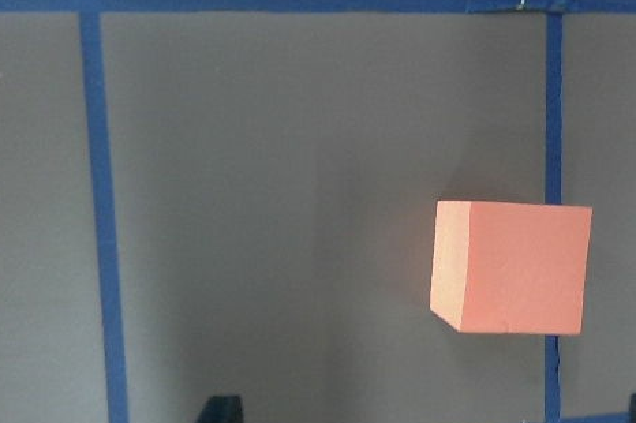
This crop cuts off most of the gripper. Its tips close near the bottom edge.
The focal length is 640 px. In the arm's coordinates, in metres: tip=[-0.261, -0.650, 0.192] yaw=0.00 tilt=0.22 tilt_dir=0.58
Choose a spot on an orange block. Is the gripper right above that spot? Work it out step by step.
Orange block: pixel (508, 268)
Spot straight below the gripper: (352, 297)
Offset right in the picture ≈ 0.067 m
Offset up in the picture ≈ 0.020 m
Picture right, in the arm's axes = (cos(yaw), sin(yaw)) = (cos(0.00), sin(0.00)) = (1.000, 0.000)
Picture up, in the arm's axes = (-sin(yaw), cos(yaw)) = (0.000, 1.000)
Move = offset right × picture right + offset up × picture up = 0.067 × (1.000, 0.000) + 0.020 × (0.000, 1.000) = (0.067, 0.020) m
Goal = tip + move = (-0.261, -0.650) + (0.067, 0.020) = (-0.194, -0.630) m
Length of the move = √(0.067² + 0.020²) = 0.070 m
Lined up (within 0.02 m)? 0.070 ≥ 0.02, so no
